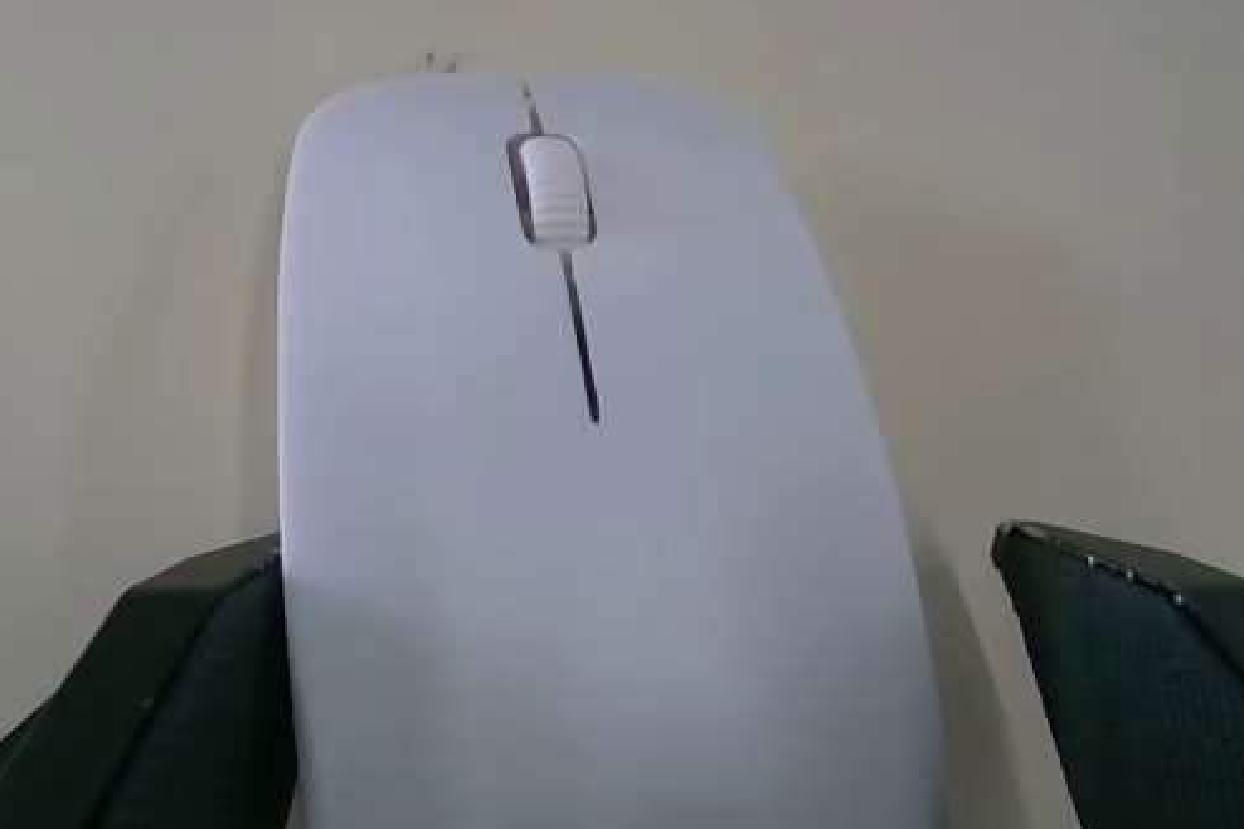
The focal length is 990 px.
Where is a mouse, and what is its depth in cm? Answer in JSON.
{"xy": [623, 734], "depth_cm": 8.0}
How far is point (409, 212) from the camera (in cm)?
10.8
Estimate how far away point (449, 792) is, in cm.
7.7
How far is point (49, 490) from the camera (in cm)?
11.0
